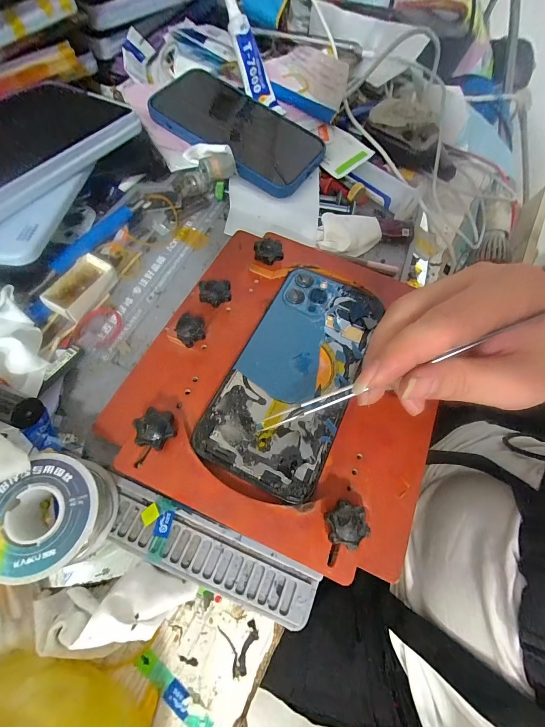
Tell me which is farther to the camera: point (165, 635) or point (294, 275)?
point (294, 275)

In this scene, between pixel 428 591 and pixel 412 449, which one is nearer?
pixel 412 449

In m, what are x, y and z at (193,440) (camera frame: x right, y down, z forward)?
(-0.046, 0.045, 0.177)

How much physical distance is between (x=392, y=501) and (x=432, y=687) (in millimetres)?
254

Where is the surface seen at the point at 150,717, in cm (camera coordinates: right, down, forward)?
(-5.8, 16.9, 14.2)

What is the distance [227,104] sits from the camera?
31.8 centimetres

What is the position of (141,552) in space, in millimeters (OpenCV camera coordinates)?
(-71, 103, 164)

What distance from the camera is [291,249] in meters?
0.251

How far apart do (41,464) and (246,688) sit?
0.152m

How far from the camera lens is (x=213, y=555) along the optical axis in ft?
0.551

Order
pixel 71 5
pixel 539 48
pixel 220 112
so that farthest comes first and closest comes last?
pixel 539 48
pixel 220 112
pixel 71 5

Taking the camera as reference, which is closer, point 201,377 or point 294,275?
point 201,377

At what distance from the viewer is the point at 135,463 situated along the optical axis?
17.0cm

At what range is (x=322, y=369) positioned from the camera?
0.205 metres

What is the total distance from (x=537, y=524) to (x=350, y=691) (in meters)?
0.247

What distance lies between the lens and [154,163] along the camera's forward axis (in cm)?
27.3

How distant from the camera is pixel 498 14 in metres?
0.578

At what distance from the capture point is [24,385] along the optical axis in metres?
0.180

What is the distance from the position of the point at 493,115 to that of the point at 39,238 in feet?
1.821

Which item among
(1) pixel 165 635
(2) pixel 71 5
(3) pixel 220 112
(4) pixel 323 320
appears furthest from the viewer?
(3) pixel 220 112

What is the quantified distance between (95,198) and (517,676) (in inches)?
19.36

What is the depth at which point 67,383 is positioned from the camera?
0.662 ft

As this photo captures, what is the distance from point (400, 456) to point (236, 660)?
0.468 feet
